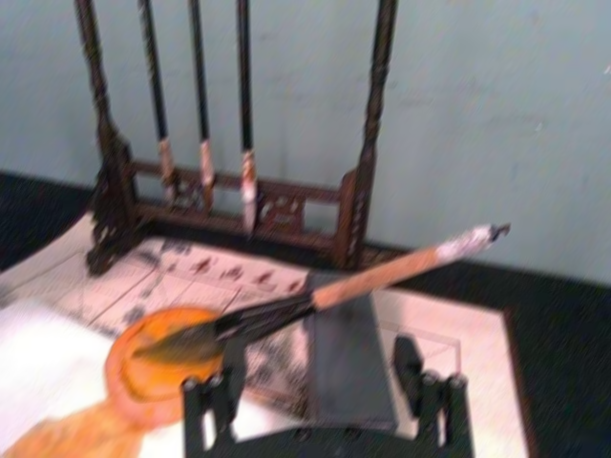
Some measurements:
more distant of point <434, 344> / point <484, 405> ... Point <434, 344>.
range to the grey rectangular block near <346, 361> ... 8.3 in.
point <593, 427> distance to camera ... 9.9 in.
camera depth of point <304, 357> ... 11.6 in.
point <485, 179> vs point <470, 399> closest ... Point <470, 399>.
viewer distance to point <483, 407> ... 10.2 in.
